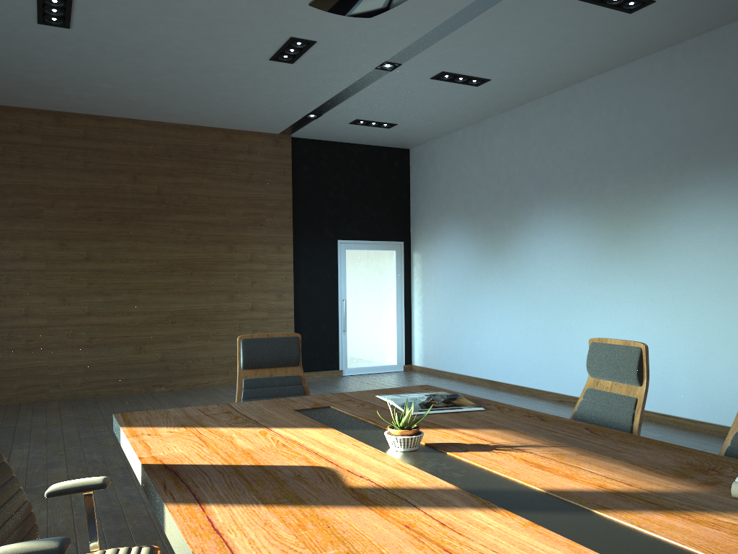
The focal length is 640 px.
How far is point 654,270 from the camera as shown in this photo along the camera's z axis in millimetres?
6469

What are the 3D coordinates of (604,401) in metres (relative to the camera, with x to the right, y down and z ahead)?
(1.16, 0.47, 3.15)

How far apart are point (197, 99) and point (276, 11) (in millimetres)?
2758

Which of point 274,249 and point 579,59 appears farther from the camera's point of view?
point 274,249

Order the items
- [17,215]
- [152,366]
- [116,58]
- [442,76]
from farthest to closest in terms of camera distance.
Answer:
[152,366]
[17,215]
[442,76]
[116,58]

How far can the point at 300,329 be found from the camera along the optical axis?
986 centimetres

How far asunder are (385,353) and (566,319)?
3.71 meters

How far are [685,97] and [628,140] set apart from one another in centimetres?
72

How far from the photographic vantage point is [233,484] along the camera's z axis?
1.94 metres

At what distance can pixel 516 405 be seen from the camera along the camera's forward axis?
7505 millimetres

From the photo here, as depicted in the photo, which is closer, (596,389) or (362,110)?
(596,389)

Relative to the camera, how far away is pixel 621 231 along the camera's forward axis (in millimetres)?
6818

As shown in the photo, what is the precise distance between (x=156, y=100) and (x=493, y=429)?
22.1ft

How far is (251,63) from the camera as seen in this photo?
657cm

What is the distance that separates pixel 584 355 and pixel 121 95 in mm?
6226

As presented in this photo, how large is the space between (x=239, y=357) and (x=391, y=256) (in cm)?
698

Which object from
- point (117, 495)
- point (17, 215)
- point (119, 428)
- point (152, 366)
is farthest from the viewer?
point (152, 366)

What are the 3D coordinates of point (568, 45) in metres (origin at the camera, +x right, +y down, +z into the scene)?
(1.94, -2.52, 6.19)

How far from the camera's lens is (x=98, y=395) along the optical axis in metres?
8.45

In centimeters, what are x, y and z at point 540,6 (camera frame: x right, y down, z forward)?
(142, -249, 530)

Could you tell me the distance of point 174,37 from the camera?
19.2ft

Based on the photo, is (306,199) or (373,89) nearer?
(373,89)

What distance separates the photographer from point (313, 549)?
4.75ft
